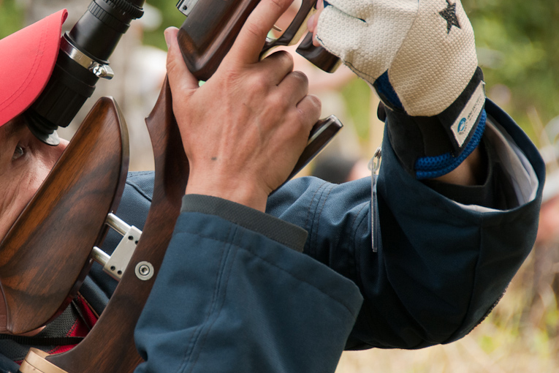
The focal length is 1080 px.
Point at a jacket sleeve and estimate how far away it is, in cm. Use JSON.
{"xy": [420, 241], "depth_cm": 97.2}
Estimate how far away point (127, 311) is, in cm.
95.6
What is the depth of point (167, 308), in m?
0.89
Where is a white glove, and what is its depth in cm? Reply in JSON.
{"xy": [403, 35], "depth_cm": 85.7}
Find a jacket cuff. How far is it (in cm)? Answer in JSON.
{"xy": [248, 219], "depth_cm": 88.4}
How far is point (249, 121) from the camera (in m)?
0.90
